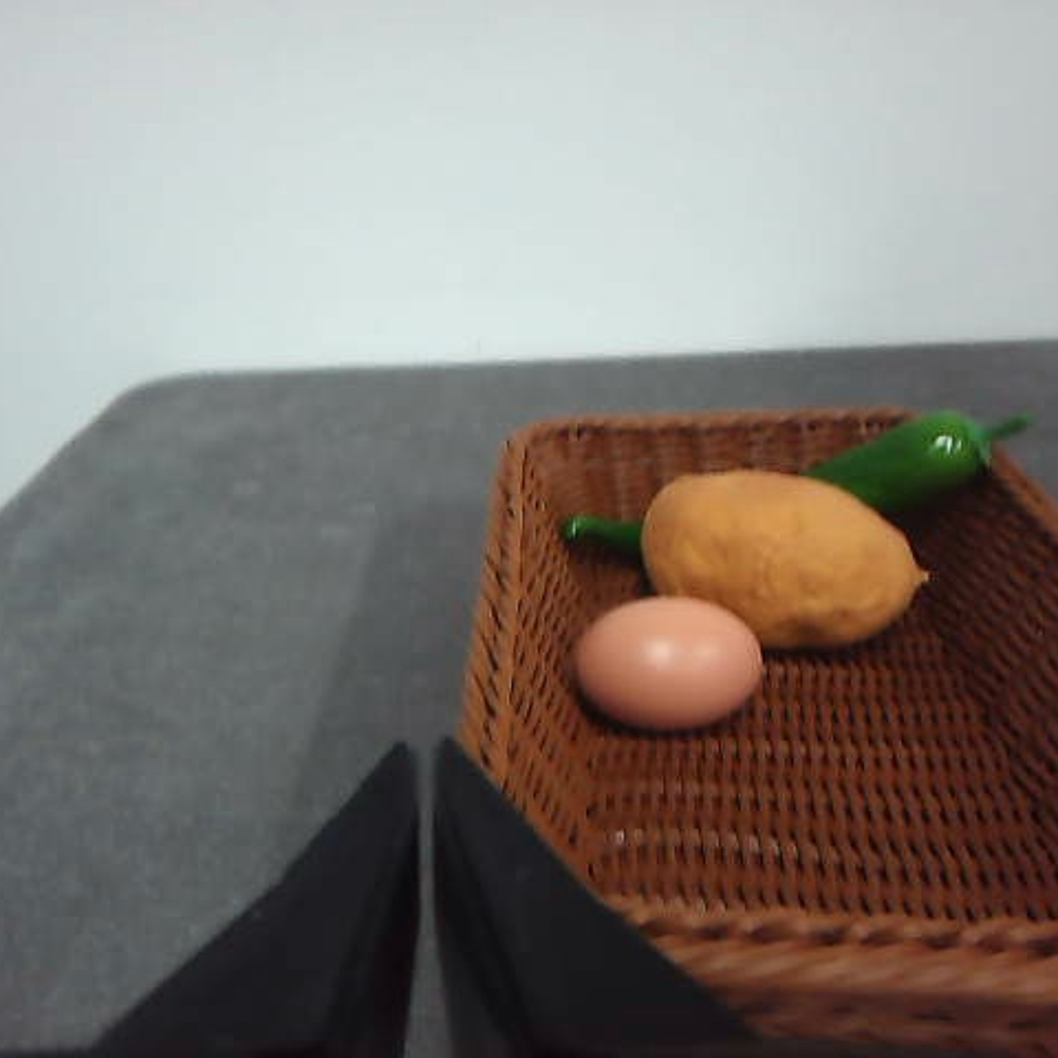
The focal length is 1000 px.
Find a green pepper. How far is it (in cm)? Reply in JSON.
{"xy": [926, 457], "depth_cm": 37.8}
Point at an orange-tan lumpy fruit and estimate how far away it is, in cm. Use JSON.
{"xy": [790, 552], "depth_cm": 33.5}
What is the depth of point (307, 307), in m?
0.72
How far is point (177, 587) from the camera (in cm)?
46.1
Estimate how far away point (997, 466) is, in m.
0.38
